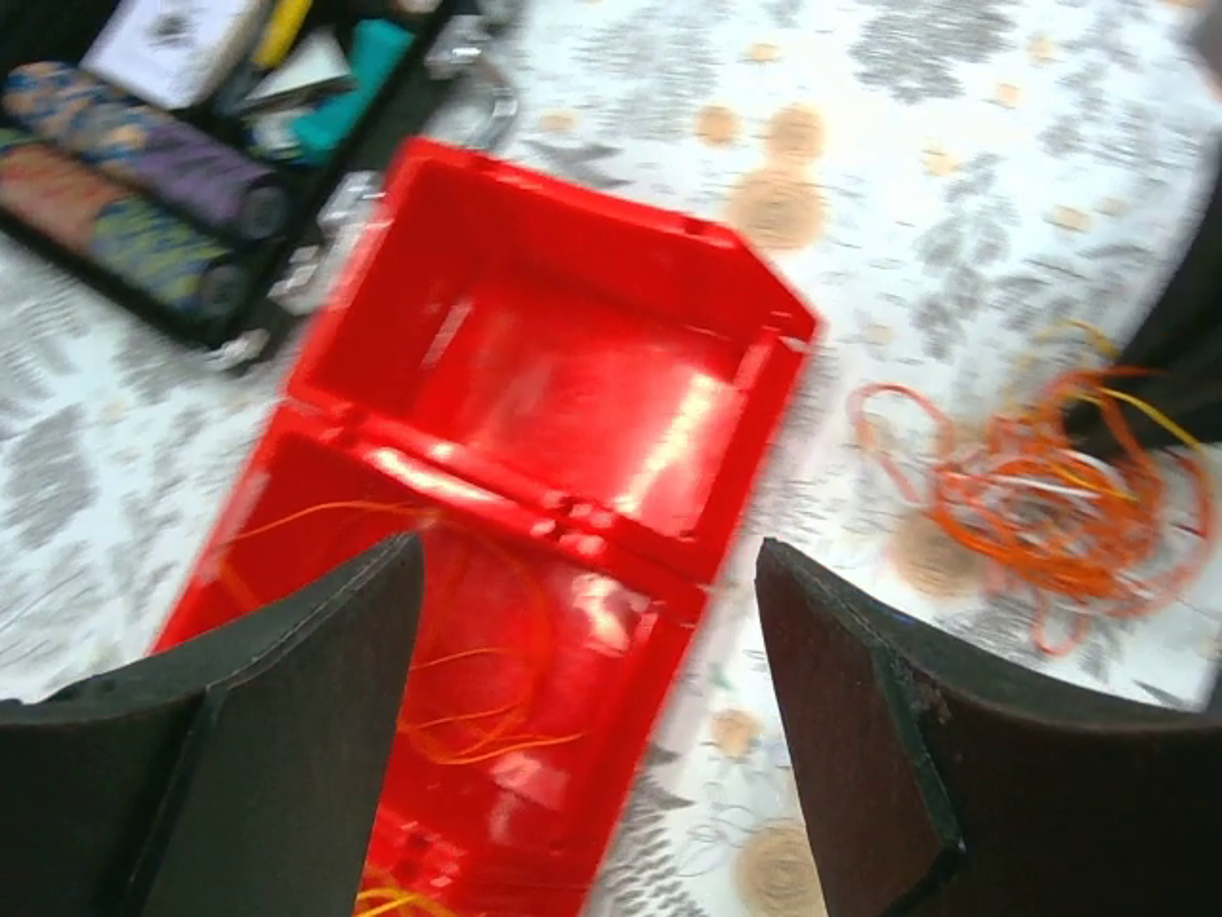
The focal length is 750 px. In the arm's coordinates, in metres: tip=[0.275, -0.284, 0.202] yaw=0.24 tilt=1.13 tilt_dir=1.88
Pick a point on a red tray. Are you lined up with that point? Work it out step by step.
Red tray: at (573, 383)
Spot straight below the gripper: (641, 600)
Error right in the picture: about -0.034 m
Error up in the picture: about 0.103 m
Picture right, in the arm's axes = (cos(yaw), sin(yaw)) = (cos(0.24), sin(0.24)) = (0.971, 0.238)
Picture up, in the arm's axes = (-sin(yaw), cos(yaw)) = (-0.238, 0.971)
Move = error right * picture right + error up * picture up = -0.034 * (0.971, 0.238) + 0.103 * (-0.238, 0.971) = (-0.058, 0.092) m
Target = tip + move = (0.275, -0.284) + (-0.058, 0.092) = (0.217, -0.192) m
Distance to move = sqrt((-0.058)^2 + 0.092^2) = 0.109 m
Lined up (within 0.02 m)? 0.109 >= 0.02, so no
